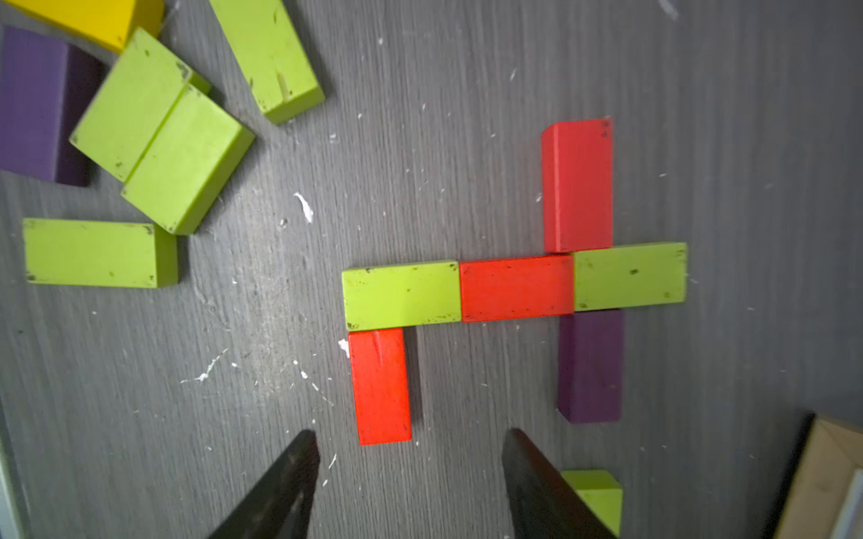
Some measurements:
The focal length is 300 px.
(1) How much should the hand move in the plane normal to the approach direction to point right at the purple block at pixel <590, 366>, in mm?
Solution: right by 90, down by 24
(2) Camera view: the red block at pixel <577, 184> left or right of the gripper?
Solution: right
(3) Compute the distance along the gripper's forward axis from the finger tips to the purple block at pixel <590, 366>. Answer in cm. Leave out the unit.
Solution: 5.8
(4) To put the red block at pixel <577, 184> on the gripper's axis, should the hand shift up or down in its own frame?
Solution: up
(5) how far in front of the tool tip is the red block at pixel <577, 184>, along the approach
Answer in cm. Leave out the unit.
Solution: 8.9
